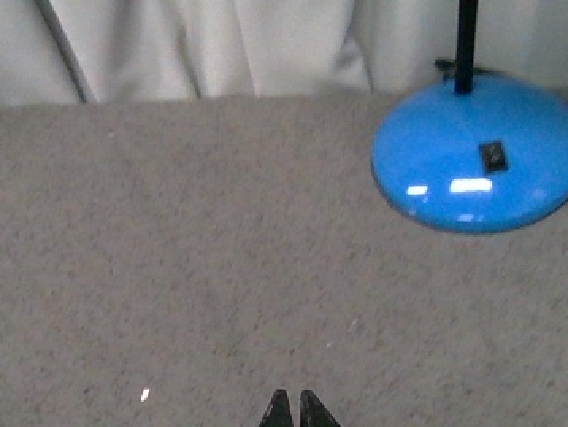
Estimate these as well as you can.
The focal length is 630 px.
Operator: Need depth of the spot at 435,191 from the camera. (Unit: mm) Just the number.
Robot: 422
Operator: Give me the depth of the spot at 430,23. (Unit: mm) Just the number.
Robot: 470
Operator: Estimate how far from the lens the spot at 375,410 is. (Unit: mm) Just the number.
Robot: 349
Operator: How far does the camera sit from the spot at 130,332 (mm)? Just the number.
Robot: 416
